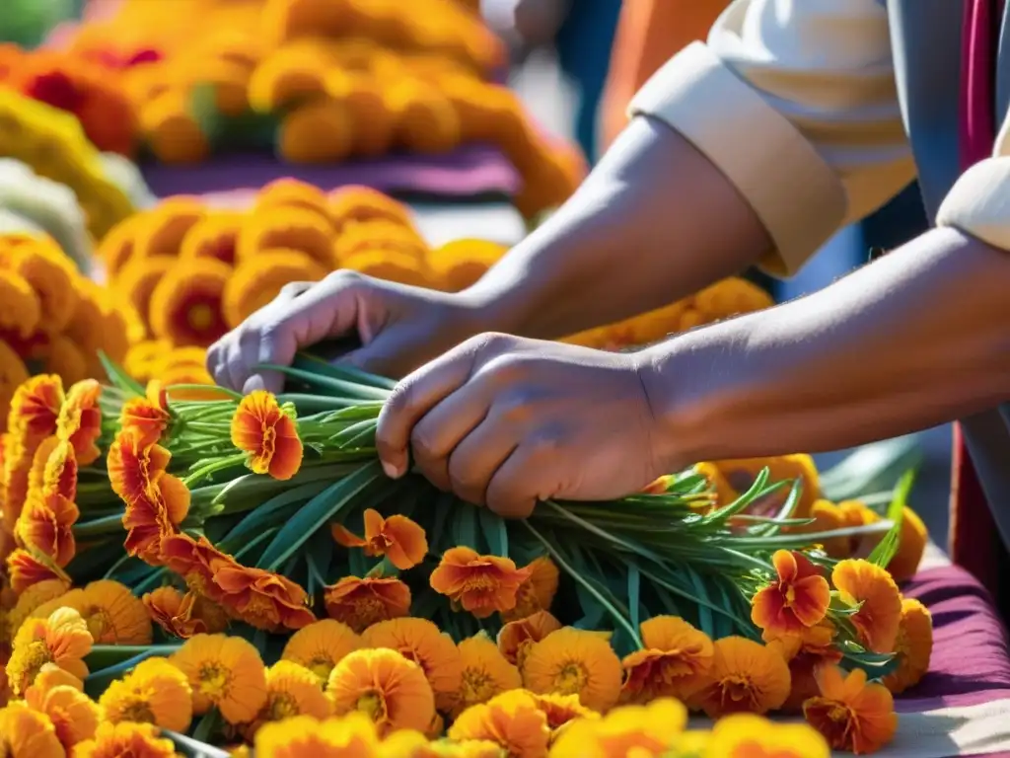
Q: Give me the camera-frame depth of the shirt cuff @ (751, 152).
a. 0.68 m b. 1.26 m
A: b
